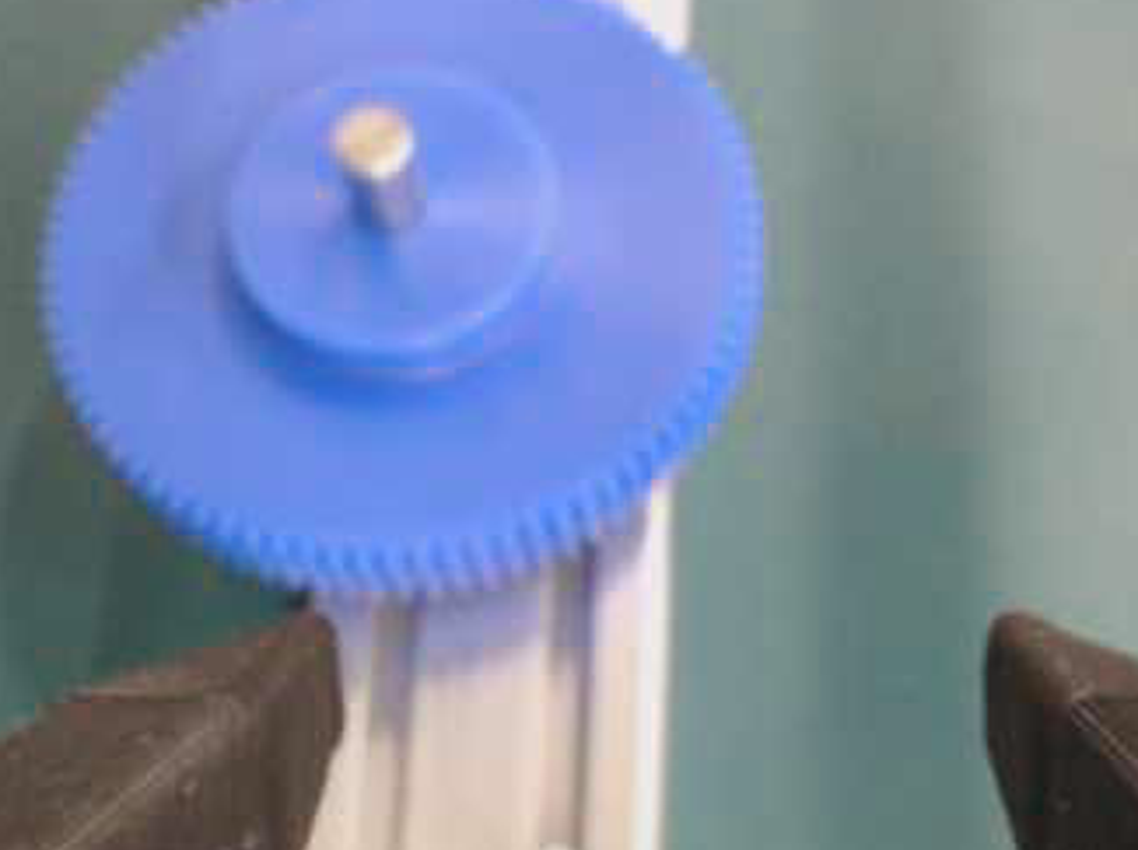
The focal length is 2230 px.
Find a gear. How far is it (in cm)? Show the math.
Position in the image: (386, 390)
Opposite edges: (47, 254), (757, 299)
Size in the image = √((757 − 47)² + (299 − 254)²) = 711 px
True size ≈ 11.9 cm
Depth = focal length × true size / size in the image = 2230 × 11.9 / 711 = 37.3 cm
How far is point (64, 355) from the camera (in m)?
0.366
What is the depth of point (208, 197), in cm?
36.9
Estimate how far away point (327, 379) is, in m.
0.358
